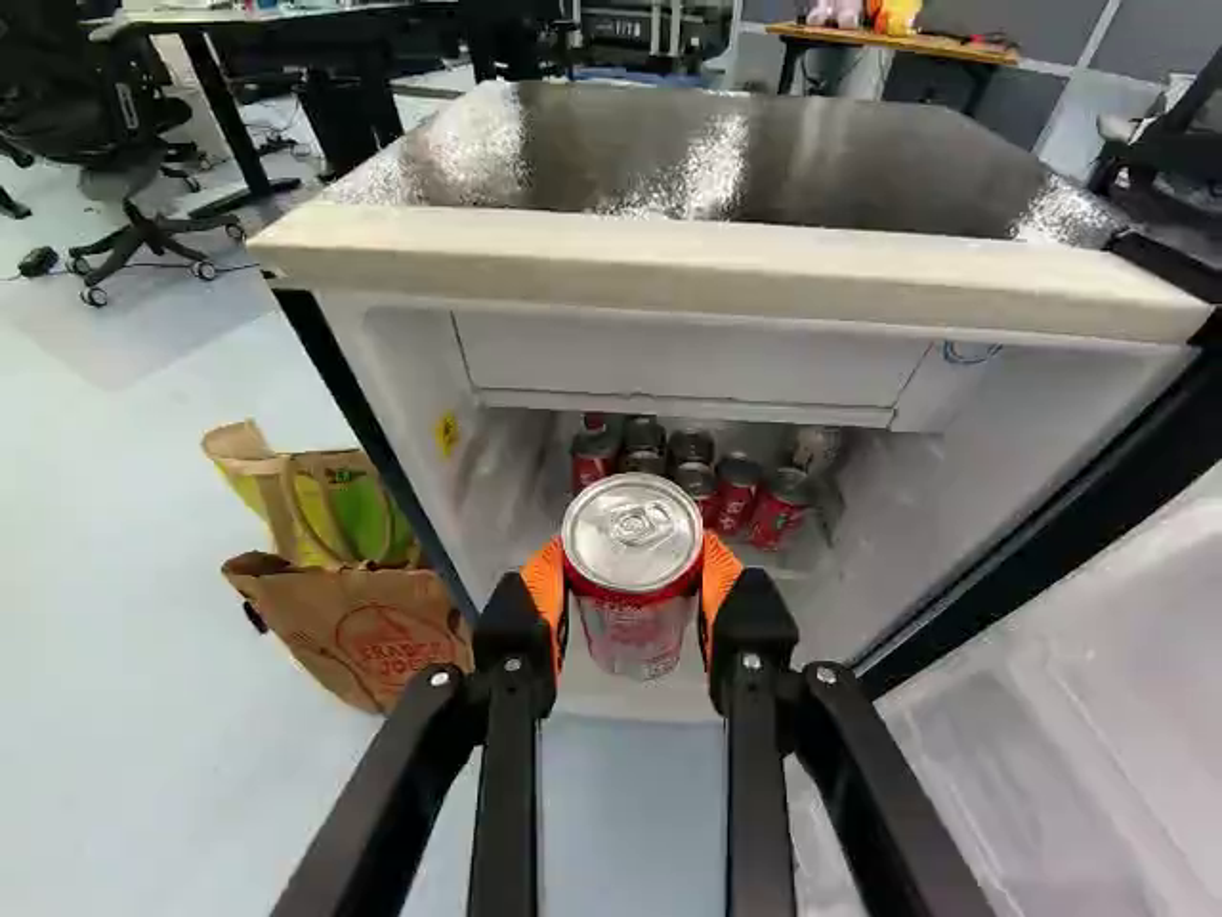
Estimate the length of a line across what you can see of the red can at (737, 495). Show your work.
True span ≈ 9.7 cm
Edges: (735, 532), (741, 452)
Span in the image = √((741 − 735)² + (532 − 452)²) = 80 px
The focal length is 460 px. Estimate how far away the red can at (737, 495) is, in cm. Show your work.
Distance from the camera = focal length × true span ÷ span in the image = 460 × 9.7 ÷ 80 = 55.8 cm
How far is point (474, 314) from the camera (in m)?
0.308
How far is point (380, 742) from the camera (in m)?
0.105
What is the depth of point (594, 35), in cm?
445.1
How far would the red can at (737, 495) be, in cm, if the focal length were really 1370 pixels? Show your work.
Distance from the camera = focal length × true span ÷ span in the image = 1370 × 9.7 ÷ 80 = 166.1 cm
